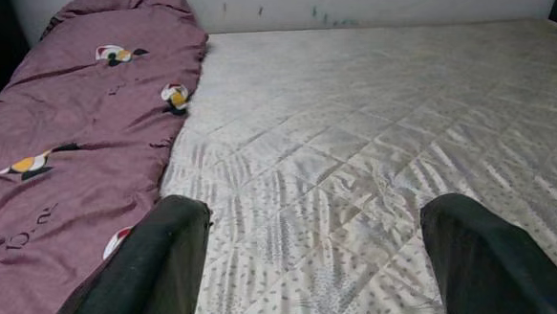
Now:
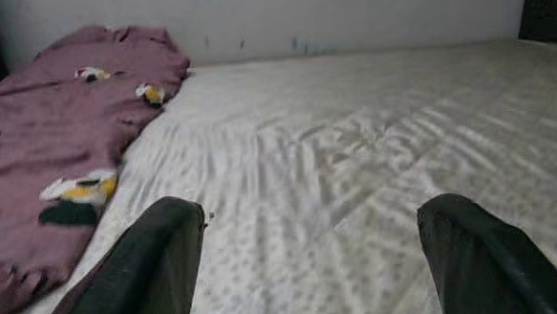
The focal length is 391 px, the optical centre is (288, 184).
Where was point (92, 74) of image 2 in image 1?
[112, 52]
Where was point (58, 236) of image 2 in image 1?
hidden
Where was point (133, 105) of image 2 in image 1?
[160, 115]
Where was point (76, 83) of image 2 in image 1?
[99, 68]
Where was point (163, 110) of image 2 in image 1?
[188, 114]
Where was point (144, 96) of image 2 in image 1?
[170, 100]
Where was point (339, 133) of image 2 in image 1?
[354, 177]
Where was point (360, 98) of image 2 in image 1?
[376, 117]
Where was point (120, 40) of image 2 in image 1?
[136, 6]
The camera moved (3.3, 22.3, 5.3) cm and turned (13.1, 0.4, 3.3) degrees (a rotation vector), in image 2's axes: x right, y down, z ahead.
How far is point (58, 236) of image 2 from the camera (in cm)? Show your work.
Match in image 1: hidden, so can't triangulate
Depth by eye ≈ 37.9 cm
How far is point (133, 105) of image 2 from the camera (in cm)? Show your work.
Match in image 1: (160, 115)
Lens distortion: small
Corrected for the turn = (160, 115) rotated by (-13.1, -0.4, -3.3) degrees = (157, 212)
Shift in y = 212 - 105 = 107 px
Pixels from centre = 212 - 184 = 28 px
Depth = (focal length * move down - pixels from centre * move ahead) / shift = (391 * 22.3 - 28 * 5.3) / 107 = (8719.3 - 148.4) / 107 = 8570.9 / 107 = 80.1 cm
